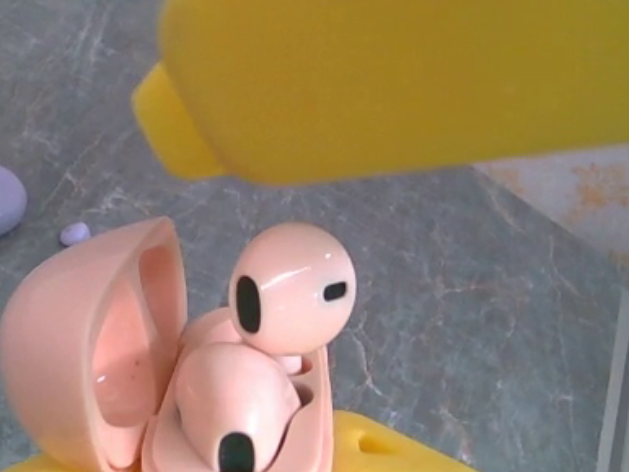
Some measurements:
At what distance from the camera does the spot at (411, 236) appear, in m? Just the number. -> 0.513
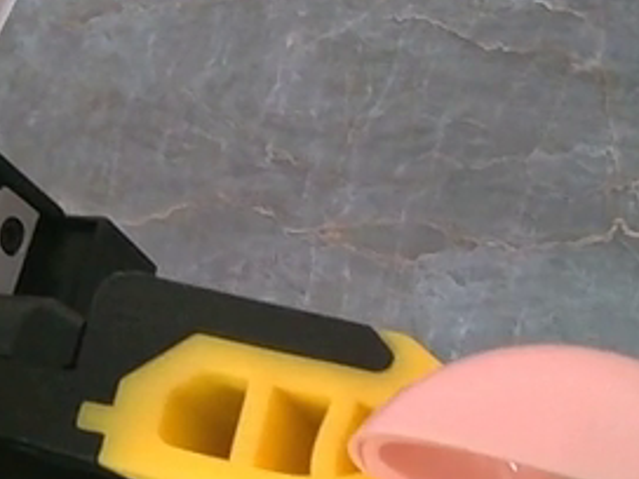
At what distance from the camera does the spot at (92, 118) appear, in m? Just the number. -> 0.536
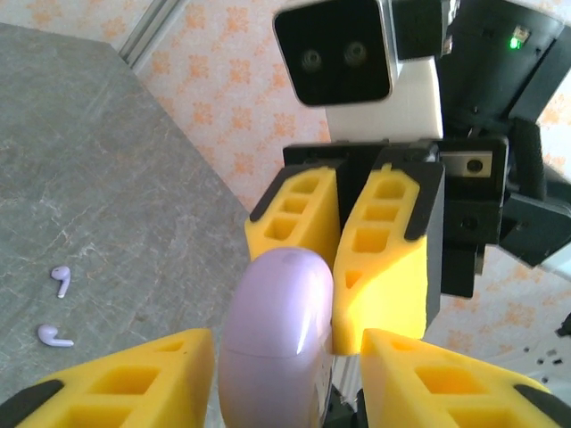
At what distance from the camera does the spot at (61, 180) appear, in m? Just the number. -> 0.434
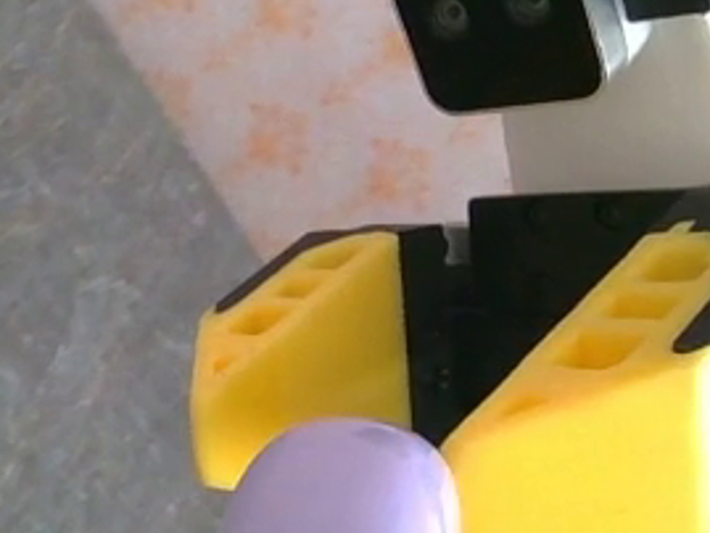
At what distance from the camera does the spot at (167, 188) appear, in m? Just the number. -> 0.658
